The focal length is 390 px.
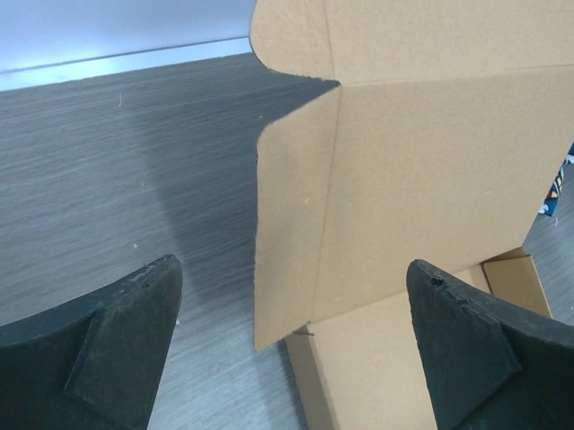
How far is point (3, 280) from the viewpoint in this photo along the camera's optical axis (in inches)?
11.39

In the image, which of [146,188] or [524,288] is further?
[524,288]

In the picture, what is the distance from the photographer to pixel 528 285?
1.295 feet

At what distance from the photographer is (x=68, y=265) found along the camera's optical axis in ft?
1.003

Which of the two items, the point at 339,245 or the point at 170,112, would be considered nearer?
the point at 339,245

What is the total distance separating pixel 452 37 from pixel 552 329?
206mm

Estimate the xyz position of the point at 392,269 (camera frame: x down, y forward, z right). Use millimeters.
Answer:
(44, 310, 85)

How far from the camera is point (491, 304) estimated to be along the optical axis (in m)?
0.091

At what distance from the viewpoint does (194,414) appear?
31.0 cm

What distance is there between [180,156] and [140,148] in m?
0.034

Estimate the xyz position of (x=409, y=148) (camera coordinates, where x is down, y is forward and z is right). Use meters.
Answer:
(-0.042, 0.243, 0.077)

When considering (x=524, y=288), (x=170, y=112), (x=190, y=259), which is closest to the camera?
(x=190, y=259)

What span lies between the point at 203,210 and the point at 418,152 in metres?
0.193

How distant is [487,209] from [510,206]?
0.034 meters

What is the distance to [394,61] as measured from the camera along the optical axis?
210mm

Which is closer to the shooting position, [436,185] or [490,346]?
[490,346]

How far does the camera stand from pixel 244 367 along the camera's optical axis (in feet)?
1.087

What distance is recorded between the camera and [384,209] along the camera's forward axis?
0.863 feet

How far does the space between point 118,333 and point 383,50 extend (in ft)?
0.610

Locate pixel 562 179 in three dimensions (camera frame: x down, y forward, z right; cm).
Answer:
(-4.8, 50.5, 37.0)

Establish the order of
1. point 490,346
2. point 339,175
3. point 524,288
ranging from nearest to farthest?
1. point 490,346
2. point 339,175
3. point 524,288

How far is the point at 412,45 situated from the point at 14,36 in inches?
11.79

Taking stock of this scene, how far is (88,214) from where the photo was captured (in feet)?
1.047
